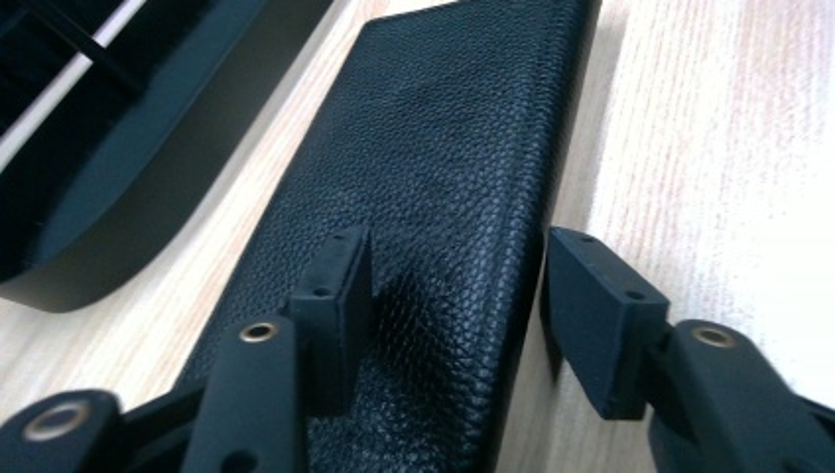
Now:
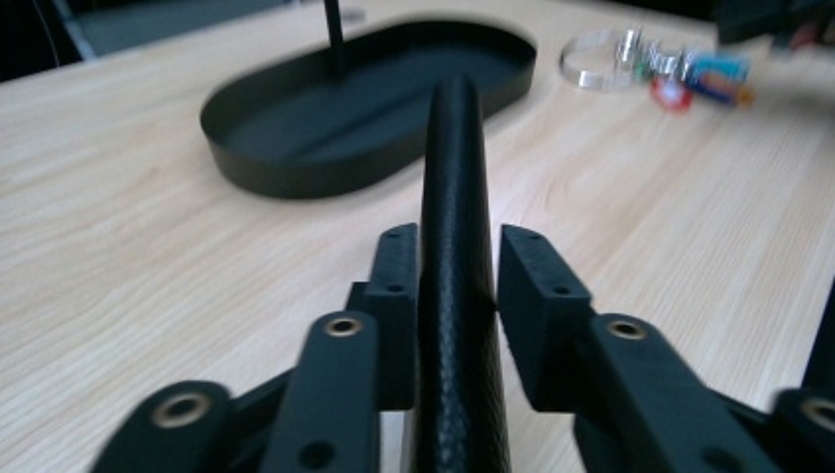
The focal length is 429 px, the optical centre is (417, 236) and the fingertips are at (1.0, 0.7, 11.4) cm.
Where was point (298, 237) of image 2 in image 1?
[110, 348]
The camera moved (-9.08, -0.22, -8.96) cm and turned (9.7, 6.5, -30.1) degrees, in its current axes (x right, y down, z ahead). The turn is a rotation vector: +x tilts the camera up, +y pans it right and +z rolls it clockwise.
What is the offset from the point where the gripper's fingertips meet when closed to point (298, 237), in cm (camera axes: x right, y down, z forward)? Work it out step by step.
In image 1: (110, 348)
Lens distortion: small
Corrected for the turn = (110, 348) rotated by (-9.7, -6.5, 30.1) degrees = (-16, 232)
Parallax in x = -16 - 298 = -314 px
Pixels from centre = -16 - 417 = -433 px
Depth = (focal length × move right - pixels from centre × move ahead) / parallax = (429 × (-9.08) - (-433) × (-8.96)) / (-314) = (-3895.32 - 3879.68) / (-314) = -7775 / (-314) = 24.8 cm
Right of the camera = (x - centre x) × depth / focal length = (298 - 417) × 24.8 / 429 = -6.9 cm
Down from the camera = (y - centre y) × depth / focal length = (237 - 236) × 24.8 / 429 = 0.1 cm
Offset = (right, down, depth) - fingertips = (-6.9, 0.1, 24.8) - (1.0, 0.7, 11.4) = (-7.9, -0.6, 13.4) cm
Between the fingers? no
